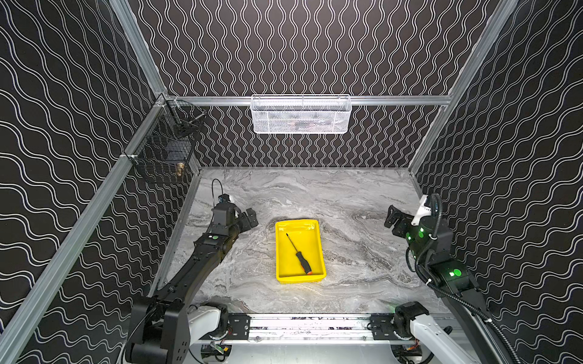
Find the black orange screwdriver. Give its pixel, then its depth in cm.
(304, 264), 87.6 cm
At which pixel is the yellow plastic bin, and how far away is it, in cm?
(305, 235), 96.5 cm
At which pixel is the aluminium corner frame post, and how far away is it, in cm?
(433, 134), 106.7 cm
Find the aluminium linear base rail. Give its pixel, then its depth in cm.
(263, 328), 76.8 cm
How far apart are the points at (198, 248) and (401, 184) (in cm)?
100.9
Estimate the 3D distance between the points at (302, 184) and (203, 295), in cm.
65.7
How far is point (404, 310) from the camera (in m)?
0.670
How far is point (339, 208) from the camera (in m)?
1.067
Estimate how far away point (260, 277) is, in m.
0.868
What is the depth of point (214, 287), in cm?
84.6
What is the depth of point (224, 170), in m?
1.224
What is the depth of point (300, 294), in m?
0.830
